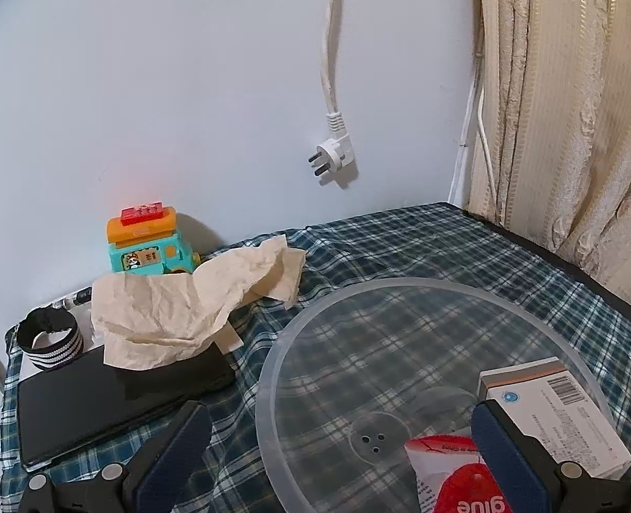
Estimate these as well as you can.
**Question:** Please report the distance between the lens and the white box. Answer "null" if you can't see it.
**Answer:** about 4.5 in

